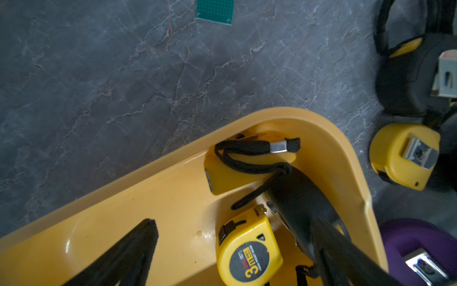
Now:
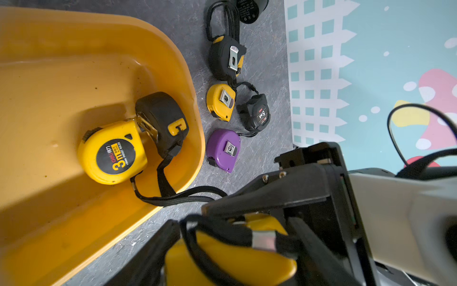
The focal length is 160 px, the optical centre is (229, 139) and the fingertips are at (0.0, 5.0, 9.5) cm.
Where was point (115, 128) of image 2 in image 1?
[247, 229]
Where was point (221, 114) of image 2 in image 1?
[404, 179]
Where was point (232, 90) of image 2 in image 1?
[435, 132]
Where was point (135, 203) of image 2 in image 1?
out of view
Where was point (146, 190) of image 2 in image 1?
out of view
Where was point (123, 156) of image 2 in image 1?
[256, 261]
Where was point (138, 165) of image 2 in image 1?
[273, 269]
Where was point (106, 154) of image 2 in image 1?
[239, 261]
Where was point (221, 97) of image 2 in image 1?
[408, 153]
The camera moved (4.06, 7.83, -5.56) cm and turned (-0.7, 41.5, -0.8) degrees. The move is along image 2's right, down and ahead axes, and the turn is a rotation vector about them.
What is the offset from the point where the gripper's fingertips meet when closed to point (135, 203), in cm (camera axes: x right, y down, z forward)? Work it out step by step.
Same point in image 1: out of view, so can't triangulate
Depth by eye ~ 18.5 cm
Right of the camera ~ -10.9 cm
Down from the camera ~ 7.0 cm
Offset = (right, down, depth) - fingertips = (-10.9, 7.0, 18.5) - (0.0, 5.0, 9.5) = (-10.9, 2.0, 9.0) cm
Between the fingers? no
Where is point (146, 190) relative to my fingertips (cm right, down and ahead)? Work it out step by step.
Same point in image 1: out of view, so can't triangulate
Depth by eye ~ 19.8 cm
Right of the camera ~ -10.3 cm
Down from the camera ~ 5.9 cm
Offset = (right, down, depth) - fingertips = (-10.3, 5.9, 19.8) - (0.0, 5.0, 9.5) = (-10.3, 0.9, 10.3) cm
Between the fingers? no
